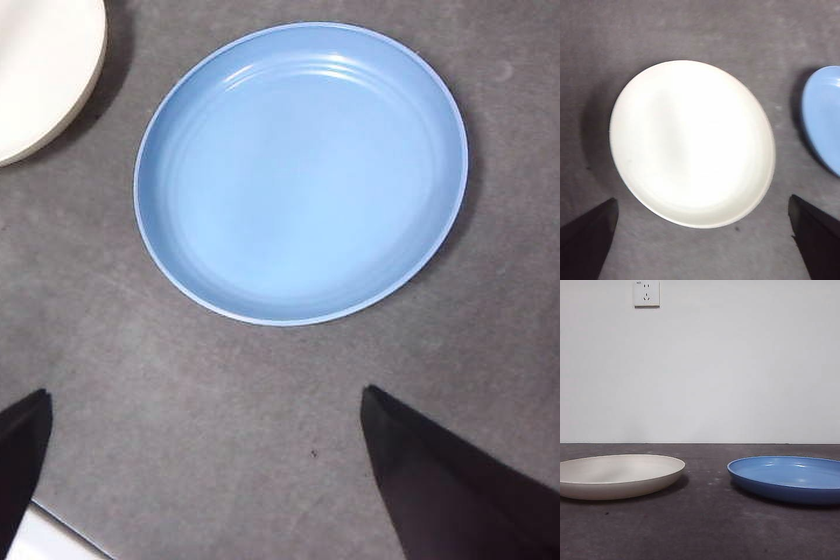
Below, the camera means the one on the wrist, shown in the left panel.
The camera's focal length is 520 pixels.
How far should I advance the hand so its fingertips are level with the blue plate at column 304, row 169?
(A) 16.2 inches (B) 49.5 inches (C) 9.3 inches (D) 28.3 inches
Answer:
(C) 9.3 inches
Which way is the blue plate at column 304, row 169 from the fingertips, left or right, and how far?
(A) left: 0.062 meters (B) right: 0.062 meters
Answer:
(B) right: 0.062 meters
